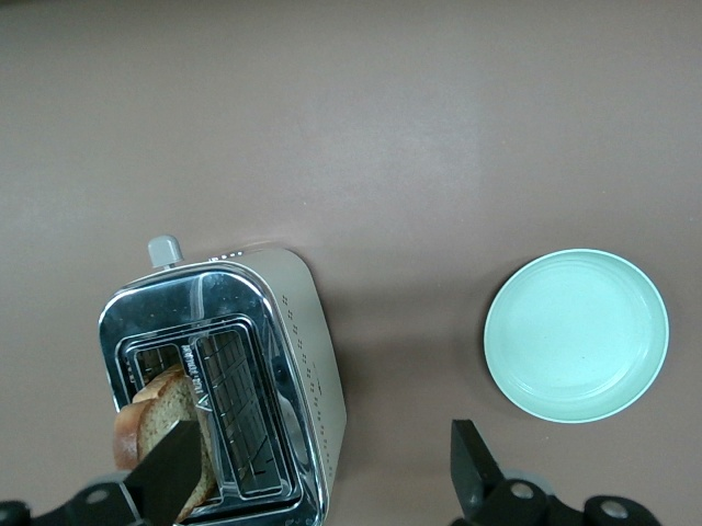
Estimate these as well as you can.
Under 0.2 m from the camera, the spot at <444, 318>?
no
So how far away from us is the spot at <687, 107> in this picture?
Maybe 0.449 m.
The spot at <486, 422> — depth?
I'd estimate 0.508 m.
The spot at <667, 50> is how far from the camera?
The spot at <667, 50> sits about 0.444 m away.
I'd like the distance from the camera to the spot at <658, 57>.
0.445 m from the camera.
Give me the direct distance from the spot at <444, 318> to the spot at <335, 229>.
roughly 0.164 m
